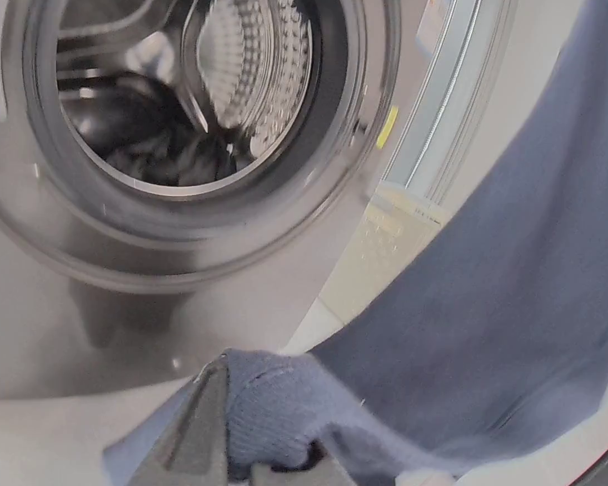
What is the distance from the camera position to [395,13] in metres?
0.28

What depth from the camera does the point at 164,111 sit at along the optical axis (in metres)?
0.43

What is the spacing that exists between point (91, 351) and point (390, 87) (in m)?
0.51

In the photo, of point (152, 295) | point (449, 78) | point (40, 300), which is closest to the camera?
point (40, 300)

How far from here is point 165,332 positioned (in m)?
0.34

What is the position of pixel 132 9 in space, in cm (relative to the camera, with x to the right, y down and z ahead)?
(-24.4, -36.0, 30.1)

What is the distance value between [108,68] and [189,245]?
33.1cm

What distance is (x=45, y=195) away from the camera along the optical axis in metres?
0.17

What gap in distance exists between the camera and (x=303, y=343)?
0.69m

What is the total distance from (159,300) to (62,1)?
11.93 inches

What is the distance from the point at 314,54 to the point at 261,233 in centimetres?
23.0

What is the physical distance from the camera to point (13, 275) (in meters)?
0.17

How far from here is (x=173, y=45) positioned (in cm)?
37.0

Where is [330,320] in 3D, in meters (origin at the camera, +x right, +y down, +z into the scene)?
(0.075, 0.210, 0.799)

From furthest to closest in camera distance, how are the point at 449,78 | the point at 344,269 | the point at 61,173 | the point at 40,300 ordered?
1. the point at 449,78
2. the point at 344,269
3. the point at 40,300
4. the point at 61,173

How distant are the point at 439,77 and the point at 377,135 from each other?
6.290ft

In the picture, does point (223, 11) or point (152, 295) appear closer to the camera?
point (152, 295)

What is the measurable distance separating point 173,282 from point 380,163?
12.94 inches

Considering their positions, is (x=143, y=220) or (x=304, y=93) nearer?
(x=143, y=220)

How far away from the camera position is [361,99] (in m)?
0.33

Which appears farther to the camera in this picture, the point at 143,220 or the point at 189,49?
the point at 189,49

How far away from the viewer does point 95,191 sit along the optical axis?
194 millimetres

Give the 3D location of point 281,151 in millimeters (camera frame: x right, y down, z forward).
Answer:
(-27, -120, 368)
